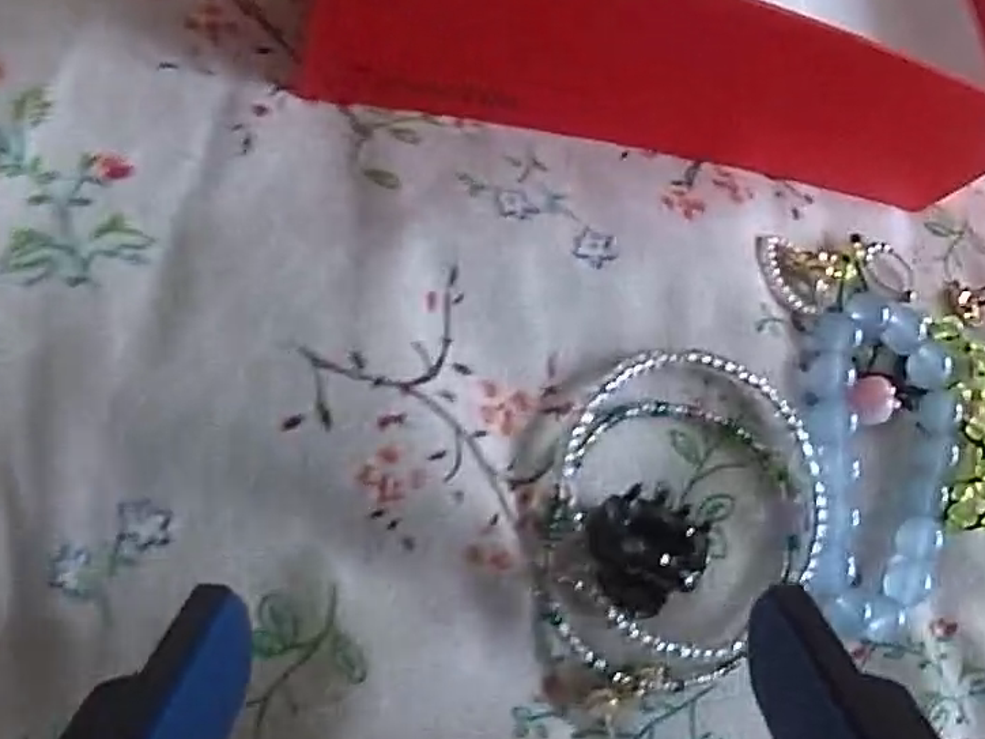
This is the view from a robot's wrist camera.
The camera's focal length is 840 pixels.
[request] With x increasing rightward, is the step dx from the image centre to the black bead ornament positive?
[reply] yes
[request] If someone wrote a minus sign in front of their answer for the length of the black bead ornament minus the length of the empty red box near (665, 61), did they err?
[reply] no
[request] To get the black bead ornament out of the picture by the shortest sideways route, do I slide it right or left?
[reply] right
